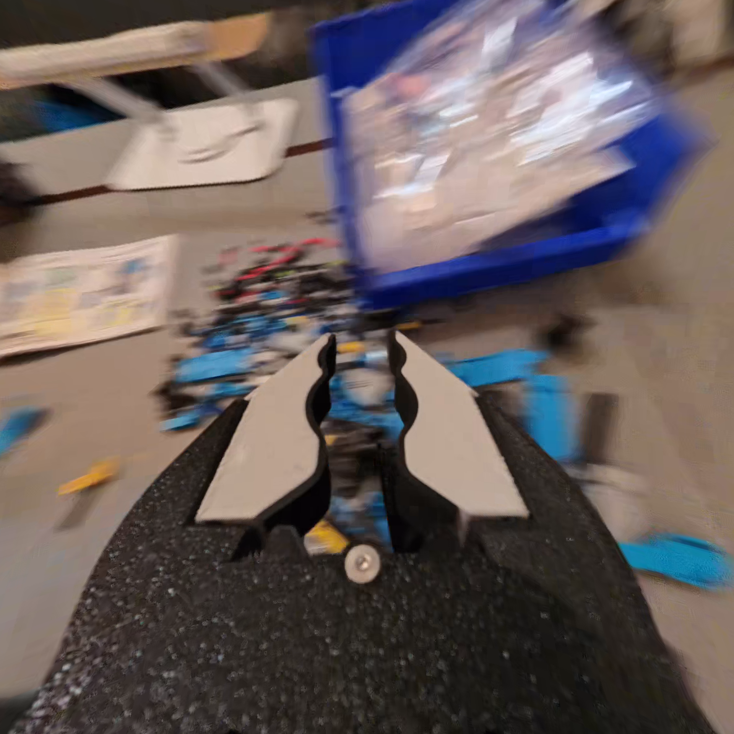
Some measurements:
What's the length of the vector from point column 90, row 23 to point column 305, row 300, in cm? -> approx. 28.6 centimeters
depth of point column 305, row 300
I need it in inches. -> approx. 11.5 inches
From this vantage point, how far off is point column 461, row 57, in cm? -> approx. 23.7 centimeters
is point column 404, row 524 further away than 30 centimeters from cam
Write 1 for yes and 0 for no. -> 0
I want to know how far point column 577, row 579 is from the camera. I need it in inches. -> approx. 2.1 inches
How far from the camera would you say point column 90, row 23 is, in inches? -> approx. 10.2 inches
